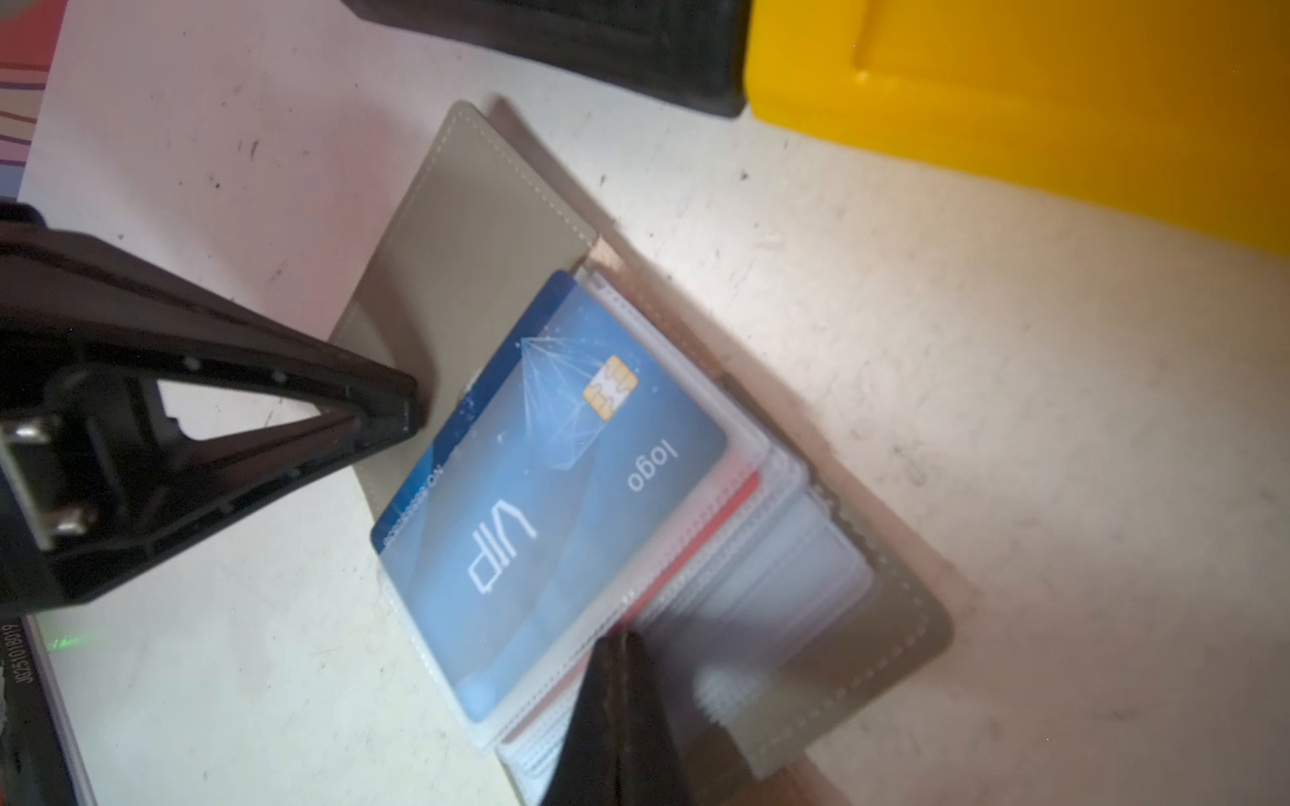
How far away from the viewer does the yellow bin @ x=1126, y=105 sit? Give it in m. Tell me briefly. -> The distance between the lens and the yellow bin @ x=1126, y=105 is 0.046 m.
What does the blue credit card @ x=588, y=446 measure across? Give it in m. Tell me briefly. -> The real width of the blue credit card @ x=588, y=446 is roughly 0.049 m.
